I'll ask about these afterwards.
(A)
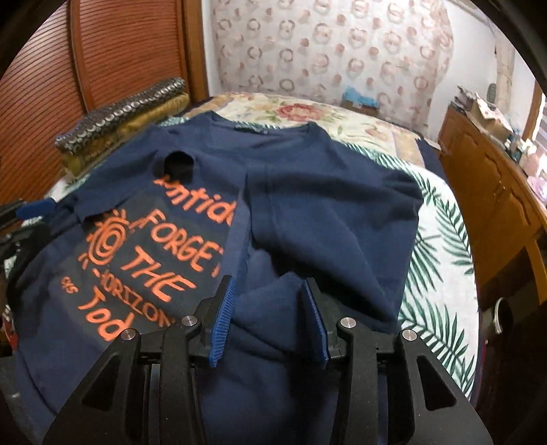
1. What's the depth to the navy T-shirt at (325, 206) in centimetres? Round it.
17
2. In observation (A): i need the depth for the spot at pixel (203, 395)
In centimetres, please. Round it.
9
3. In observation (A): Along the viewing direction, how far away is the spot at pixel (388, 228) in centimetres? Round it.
16
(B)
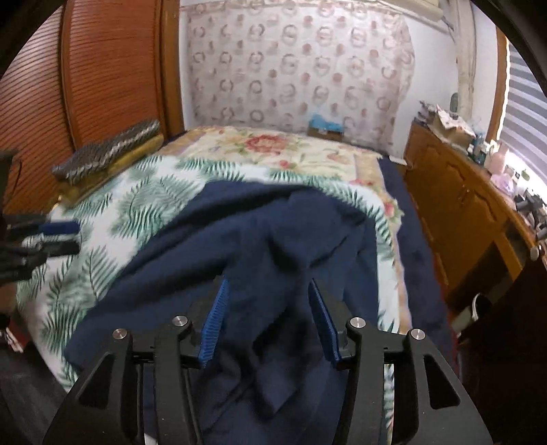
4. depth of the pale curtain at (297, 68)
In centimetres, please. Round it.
150
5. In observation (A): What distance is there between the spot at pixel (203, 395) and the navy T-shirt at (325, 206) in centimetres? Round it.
16
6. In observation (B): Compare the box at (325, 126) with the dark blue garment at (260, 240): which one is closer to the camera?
dark blue garment
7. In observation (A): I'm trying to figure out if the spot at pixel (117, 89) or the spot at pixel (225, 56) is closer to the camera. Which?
spot at pixel (117, 89)
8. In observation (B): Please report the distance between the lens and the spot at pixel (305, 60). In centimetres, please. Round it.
143
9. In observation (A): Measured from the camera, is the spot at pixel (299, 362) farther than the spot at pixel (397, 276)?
No
